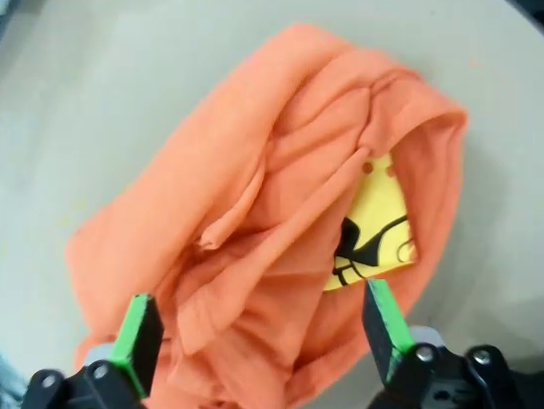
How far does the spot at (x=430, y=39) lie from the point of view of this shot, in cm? Its depth is about 19.7 cm.
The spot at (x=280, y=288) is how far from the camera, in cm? 18.6 cm or so.
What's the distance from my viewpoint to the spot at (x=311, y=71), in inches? Somewhere near 6.8 in.
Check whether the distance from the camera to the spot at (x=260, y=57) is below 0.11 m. No
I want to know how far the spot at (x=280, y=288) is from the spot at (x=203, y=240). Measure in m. Roughly 0.047 m in a straight line.
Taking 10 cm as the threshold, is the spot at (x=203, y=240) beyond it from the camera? Yes
